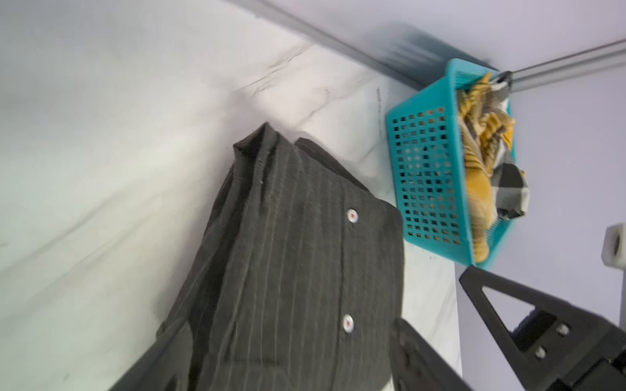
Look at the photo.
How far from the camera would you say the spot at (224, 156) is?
about 21.6 centimeters
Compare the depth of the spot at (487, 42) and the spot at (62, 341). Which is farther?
the spot at (487, 42)
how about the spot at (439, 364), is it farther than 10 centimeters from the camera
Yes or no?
no
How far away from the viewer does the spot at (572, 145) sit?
about 52.1 centimeters
